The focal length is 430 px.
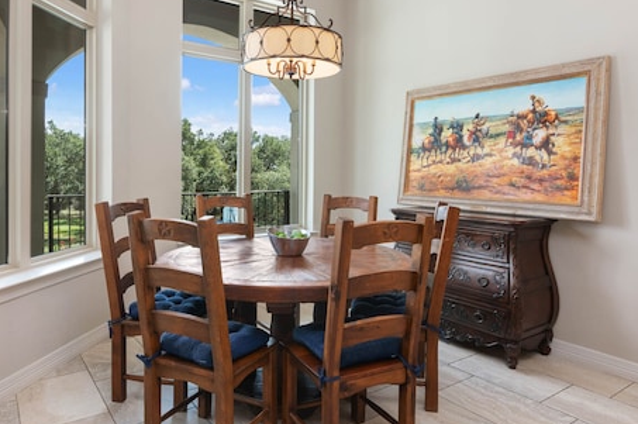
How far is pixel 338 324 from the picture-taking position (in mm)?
1622

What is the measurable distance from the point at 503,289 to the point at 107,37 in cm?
328

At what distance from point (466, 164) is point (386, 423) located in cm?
205

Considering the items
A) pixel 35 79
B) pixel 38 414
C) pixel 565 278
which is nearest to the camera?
pixel 38 414

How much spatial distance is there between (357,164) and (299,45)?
97.9 inches

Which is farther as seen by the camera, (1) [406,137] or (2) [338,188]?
(2) [338,188]

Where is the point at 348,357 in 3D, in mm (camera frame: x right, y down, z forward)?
(111, 568, 1775)

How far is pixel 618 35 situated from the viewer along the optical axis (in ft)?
8.94

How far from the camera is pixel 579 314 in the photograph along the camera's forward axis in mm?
3042

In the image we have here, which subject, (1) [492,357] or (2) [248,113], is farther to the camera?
(2) [248,113]

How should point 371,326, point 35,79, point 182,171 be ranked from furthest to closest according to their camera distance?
1. point 182,171
2. point 35,79
3. point 371,326

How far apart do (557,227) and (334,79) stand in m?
2.55

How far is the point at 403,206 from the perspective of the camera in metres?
4.02

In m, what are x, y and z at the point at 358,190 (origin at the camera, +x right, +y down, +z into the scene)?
(0.40, -0.23, 4.55)

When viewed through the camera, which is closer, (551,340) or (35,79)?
(35,79)

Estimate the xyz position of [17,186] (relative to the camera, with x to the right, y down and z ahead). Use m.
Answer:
(-1.82, -0.15, 2.50)

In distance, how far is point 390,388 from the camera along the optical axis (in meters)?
2.61

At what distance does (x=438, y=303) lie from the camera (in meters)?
2.13

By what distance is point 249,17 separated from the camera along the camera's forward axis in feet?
13.2

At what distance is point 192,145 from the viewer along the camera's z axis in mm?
3785

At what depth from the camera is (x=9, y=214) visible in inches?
98.3

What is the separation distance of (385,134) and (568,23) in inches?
67.9

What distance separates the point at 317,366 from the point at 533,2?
9.57ft
